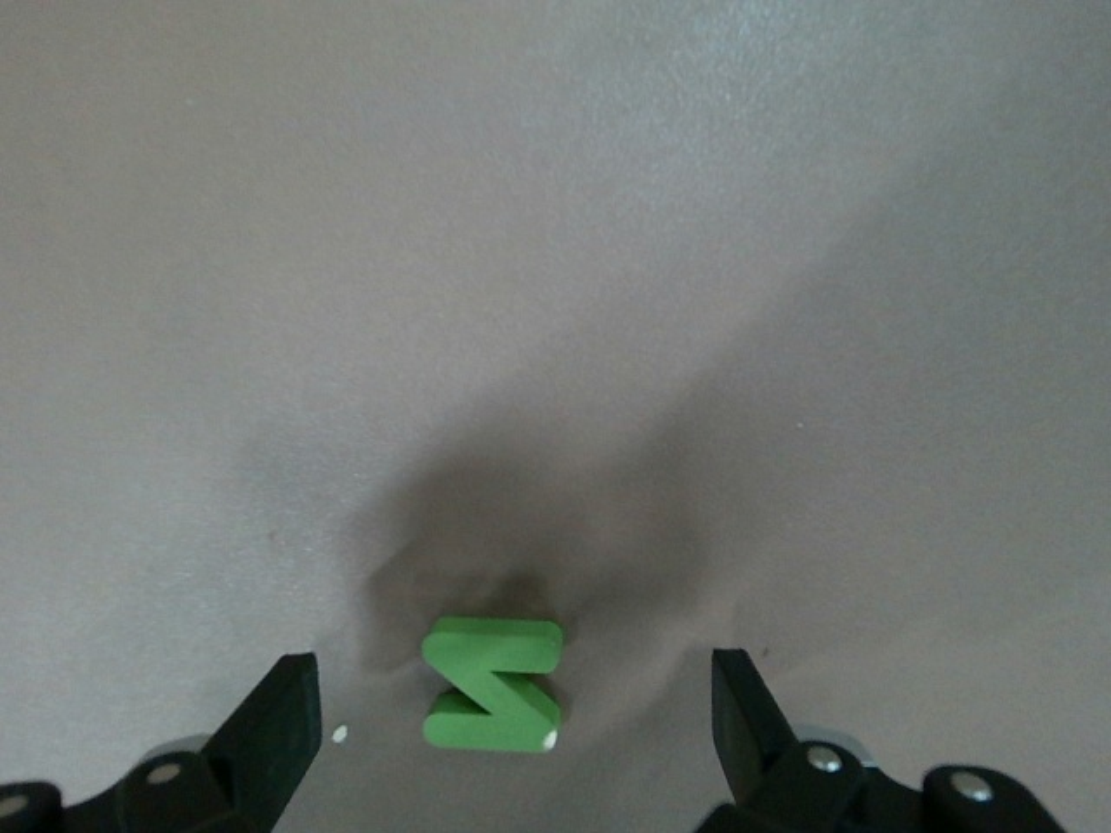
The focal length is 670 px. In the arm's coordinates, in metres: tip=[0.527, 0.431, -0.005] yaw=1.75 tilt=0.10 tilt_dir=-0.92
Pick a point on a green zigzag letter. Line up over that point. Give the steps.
Green zigzag letter: at (493, 686)
Where the gripper would land: (515, 663)
Offset right in the picture ≈ -0.004 m
Offset up in the picture ≈ 0.000 m
Picture right, in the arm's axes = (cos(yaw), sin(yaw)) = (cos(1.75), sin(1.75)) = (-0.178, 0.984)
Picture up, in the arm's axes = (-sin(yaw), cos(yaw)) = (-0.984, -0.178)
Move = offset right × picture right + offset up × picture up = -0.004 × (-0.178, 0.984) + 0.000 × (-0.984, -0.178) = (0.001, -0.004) m
New position = tip + move = (0.527, 0.431) + (0.001, -0.004) = (0.528, 0.427) m
Distance to move = √(0.001² + (-0.004)²) = 0.004 m
Lined up before the move (within 0.02 m)? 0.004 < 0.02, so yes
